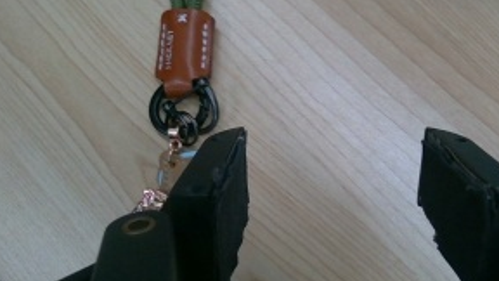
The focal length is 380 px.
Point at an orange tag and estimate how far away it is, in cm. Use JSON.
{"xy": [187, 25], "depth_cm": 16.8}
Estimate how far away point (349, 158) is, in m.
0.17
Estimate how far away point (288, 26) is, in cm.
18.1
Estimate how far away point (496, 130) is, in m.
0.17
